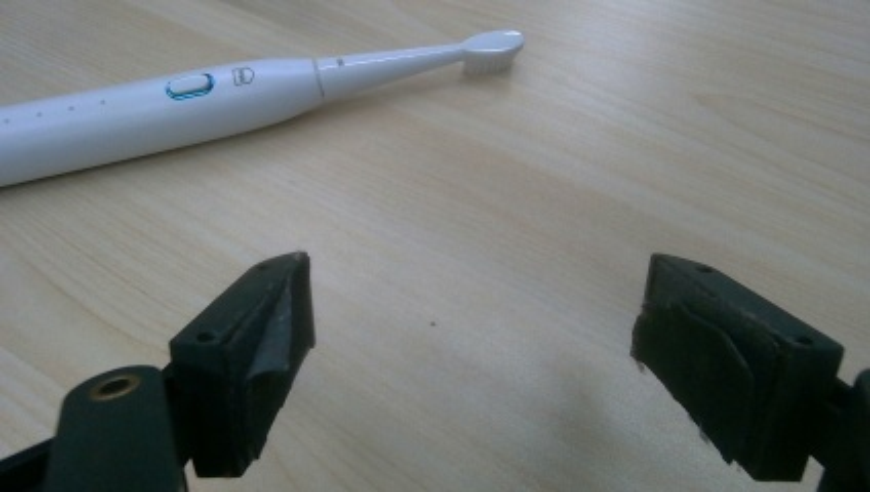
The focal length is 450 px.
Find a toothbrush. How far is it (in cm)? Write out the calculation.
Pixel: (74, 132)
Edge pixels: (250, 61), (264, 125)
Apparent span = sqrt((264 - 250)^2 + (125 - 61)^2) = 66 px
Real span ≈ 2.3 cm
Distance from the camera = focal length * real span / apparent span = 450 * 2.3 / 66 = 15.7 cm
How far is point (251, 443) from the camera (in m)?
0.069
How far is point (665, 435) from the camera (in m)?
0.122
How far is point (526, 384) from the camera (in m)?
0.129
